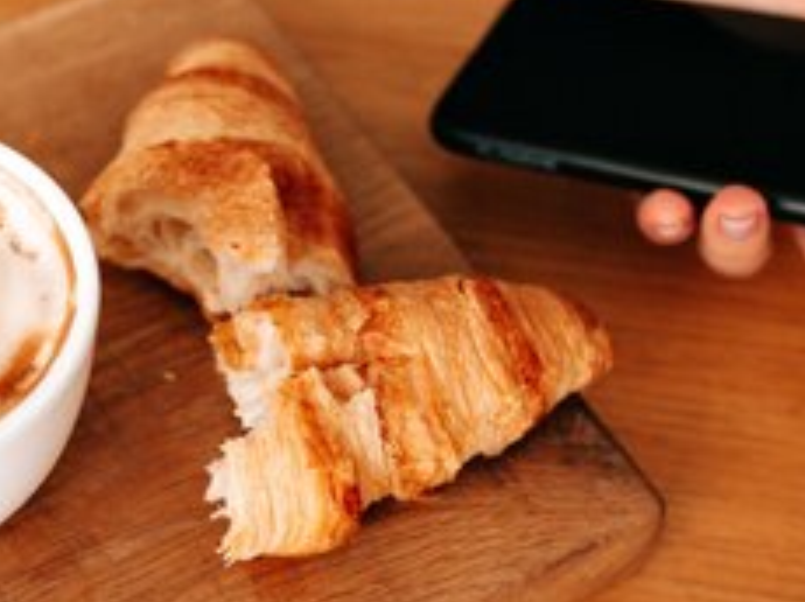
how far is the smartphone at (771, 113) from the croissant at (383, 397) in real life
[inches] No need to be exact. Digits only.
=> 5
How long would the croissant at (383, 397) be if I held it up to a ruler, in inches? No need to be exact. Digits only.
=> 4
